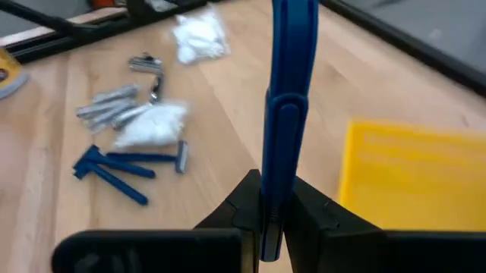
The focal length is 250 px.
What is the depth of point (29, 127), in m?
0.39
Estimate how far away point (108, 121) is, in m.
0.38
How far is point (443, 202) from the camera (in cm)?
24.4
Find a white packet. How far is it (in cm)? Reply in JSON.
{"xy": [200, 35], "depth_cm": 46.2}
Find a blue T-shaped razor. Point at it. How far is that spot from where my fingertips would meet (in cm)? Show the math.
Where the fingertips would meet: pixel (268, 179), depth ≈ 10.9 cm
Blue T-shaped razor: pixel (294, 11), depth ≈ 4.9 cm
Forward = object depth - fingertip depth = 4.9 - 10.9 = -6.0 cm
Right of the fingertips ≈ 0.0 cm
Down from the fingertips ≈ -4.4 cm
Total distance = sqrt(forward^2 + right^2 + down^2) = sqrt((-6.0)^2 + 0.0^2 + (-4.4)^2) = 7.4 cm
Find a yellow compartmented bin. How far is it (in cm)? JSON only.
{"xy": [414, 174], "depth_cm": 26.0}
